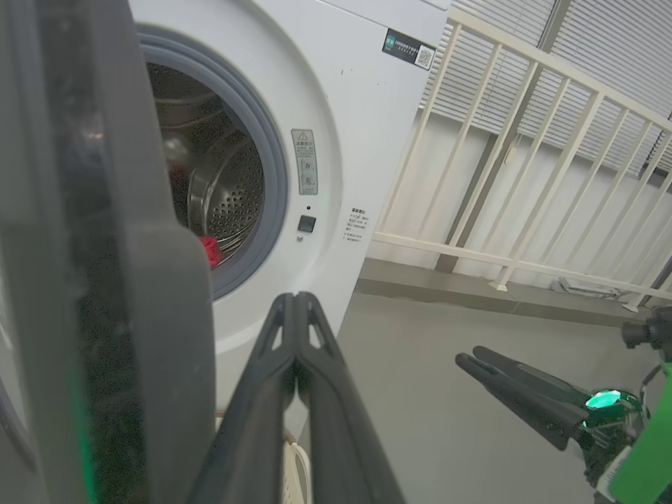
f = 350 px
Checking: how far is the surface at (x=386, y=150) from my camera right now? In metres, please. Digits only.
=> 0.461
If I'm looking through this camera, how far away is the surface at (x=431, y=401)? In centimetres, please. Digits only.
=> 97.8
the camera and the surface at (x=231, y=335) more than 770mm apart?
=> No.
